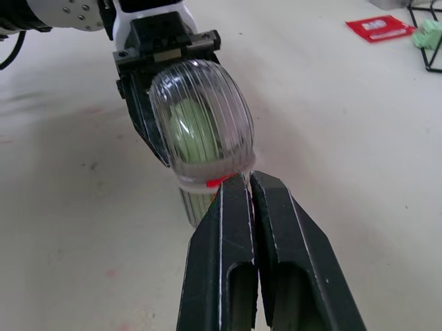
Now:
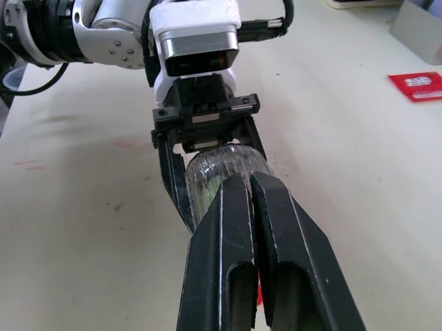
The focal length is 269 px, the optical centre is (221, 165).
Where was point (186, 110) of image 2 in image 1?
[145, 46]
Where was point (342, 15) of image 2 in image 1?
out of view
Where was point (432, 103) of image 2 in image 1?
[389, 42]
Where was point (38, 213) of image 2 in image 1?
[13, 183]
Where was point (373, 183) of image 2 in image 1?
[340, 115]
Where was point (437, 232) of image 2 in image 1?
[401, 148]
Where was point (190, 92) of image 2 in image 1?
[148, 26]
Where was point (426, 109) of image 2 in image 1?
[383, 48]
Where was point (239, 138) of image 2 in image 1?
hidden
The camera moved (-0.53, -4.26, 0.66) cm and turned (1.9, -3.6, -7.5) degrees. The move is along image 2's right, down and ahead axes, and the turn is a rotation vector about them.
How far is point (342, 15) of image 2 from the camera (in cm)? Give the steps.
In image 1: out of view, so can't triangulate
Estimated depth ≈ 52.3 cm
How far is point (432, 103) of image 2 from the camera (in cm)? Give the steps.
In image 1: (389, 42)
Lens distortion: too large to triangulate
Estimated depth ≈ 34.7 cm
